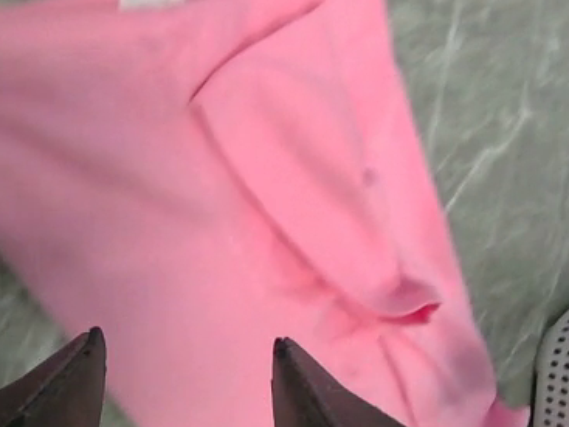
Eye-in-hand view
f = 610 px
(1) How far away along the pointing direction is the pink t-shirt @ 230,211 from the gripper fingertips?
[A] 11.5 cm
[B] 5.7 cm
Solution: [A] 11.5 cm
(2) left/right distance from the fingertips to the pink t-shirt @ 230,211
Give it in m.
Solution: right: 0.013 m
